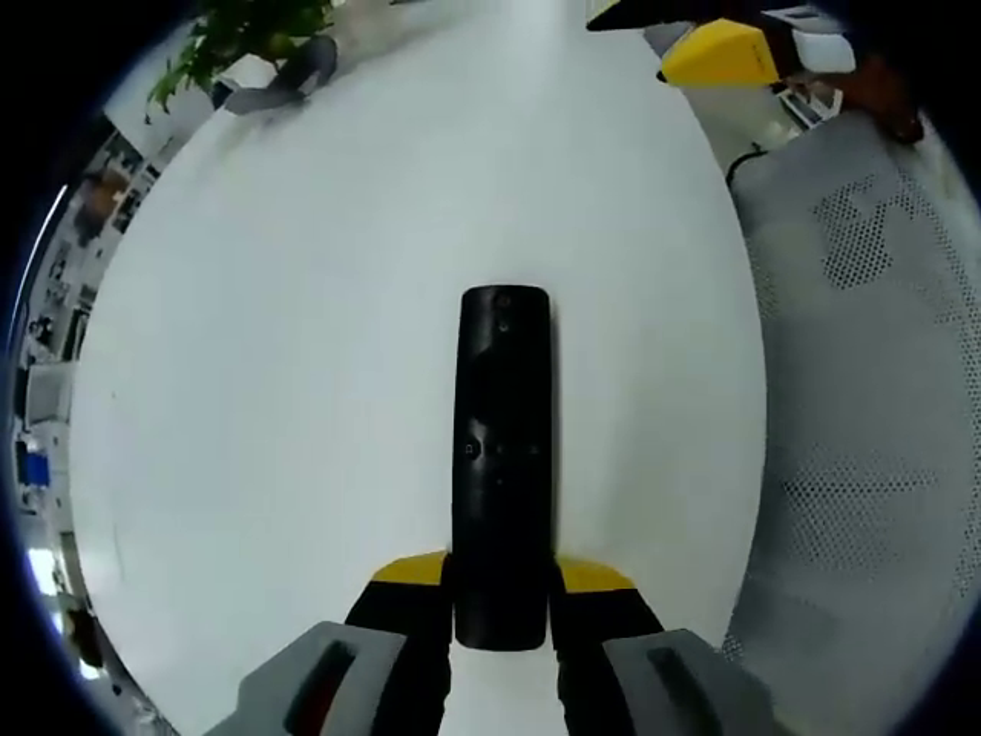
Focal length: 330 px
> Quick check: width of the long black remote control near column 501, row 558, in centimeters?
About 3.4 cm.
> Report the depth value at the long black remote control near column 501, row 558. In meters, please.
About 0.102 m.
